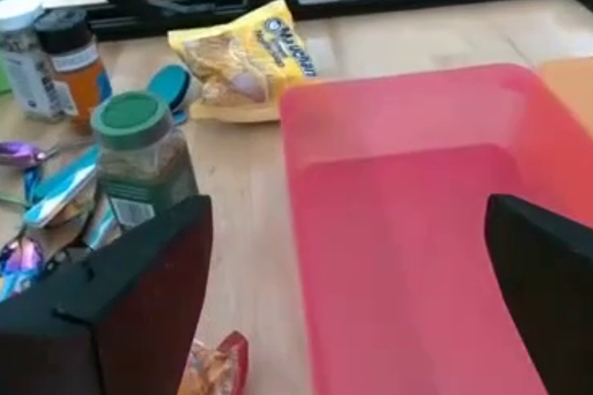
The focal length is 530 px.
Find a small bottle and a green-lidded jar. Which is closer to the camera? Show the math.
Small bottle: pixel (64, 33), depth ≈ 41.4 cm
Green-lidded jar: pixel (148, 181), depth ≈ 30.6 cm
Compare the depths: 30.6 < 41.4
Closer: green-lidded jar
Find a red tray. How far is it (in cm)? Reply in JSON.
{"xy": [408, 145], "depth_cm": 41.7}
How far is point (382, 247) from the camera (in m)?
0.34
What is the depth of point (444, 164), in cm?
40.4
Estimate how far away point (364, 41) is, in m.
0.57
